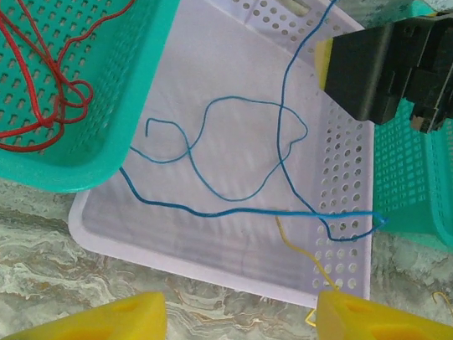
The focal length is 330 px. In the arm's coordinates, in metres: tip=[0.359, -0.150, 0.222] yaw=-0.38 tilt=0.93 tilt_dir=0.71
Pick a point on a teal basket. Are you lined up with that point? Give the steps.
Teal basket: pixel (96, 59)
Spot straight below the gripper: (105, 304)
Offset right in the image ~ -0.036 m
Offset up in the image ~ 0.213 m
Image right, in the arm's axes = (cos(yaw), sin(yaw)) = (cos(-0.38), sin(-0.38)) = (0.929, -0.371)
Image up, in the arm's axes = (-sin(yaw), cos(yaw)) = (0.371, 0.929)
Move = offset right * image right + offset up * image up = -0.036 * (0.929, -0.371) + 0.213 * (0.371, 0.929) = (0.046, 0.211) m
Goal = tip + move = (0.359, -0.150) + (0.046, 0.211) = (0.405, 0.061) m
Distance to move = sqrt(0.046**2 + 0.211**2) = 0.216 m
Lined up (within 0.02 m)? 0.216 >= 0.02, so no
